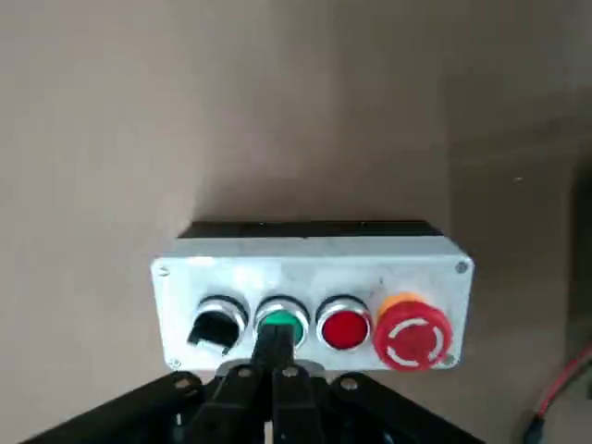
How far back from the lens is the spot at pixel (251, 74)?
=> 220 millimeters
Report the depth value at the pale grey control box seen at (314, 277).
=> 188 millimeters
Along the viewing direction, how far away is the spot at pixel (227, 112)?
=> 227 millimeters
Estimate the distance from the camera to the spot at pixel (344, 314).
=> 182 millimeters
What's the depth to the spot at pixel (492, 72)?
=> 220 millimeters
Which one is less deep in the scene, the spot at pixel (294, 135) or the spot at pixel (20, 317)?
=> the spot at pixel (294, 135)
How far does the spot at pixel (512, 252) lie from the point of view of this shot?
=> 255 millimeters
